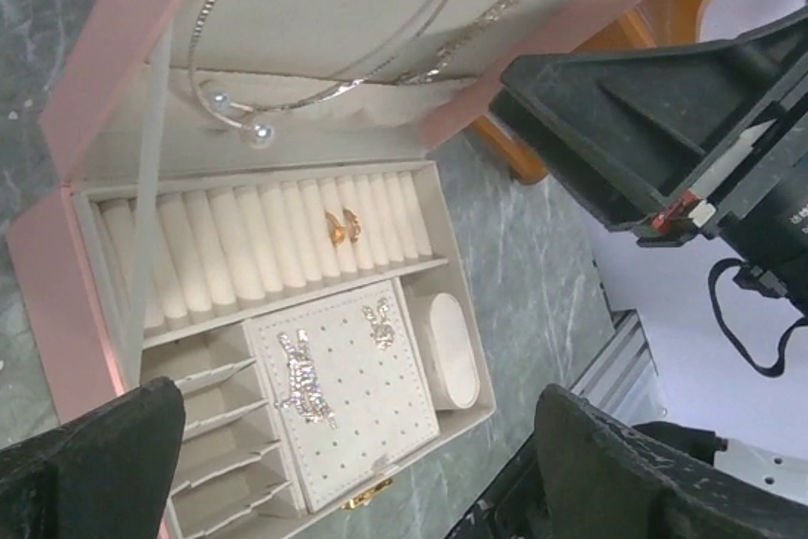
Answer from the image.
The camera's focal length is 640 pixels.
As seen in the photo, from the lid @ (308, 13) the gripper is off to the right.
Compared with the lid @ (308, 13), the pink jewelry box @ (100, 105) sits to the left in the photo.
